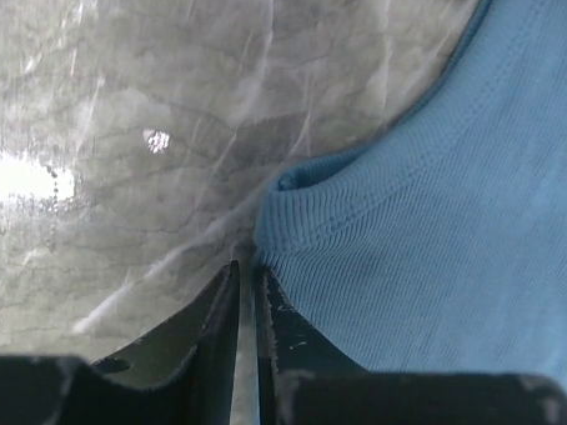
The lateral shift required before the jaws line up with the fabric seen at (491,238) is 8.5 cm to the right.
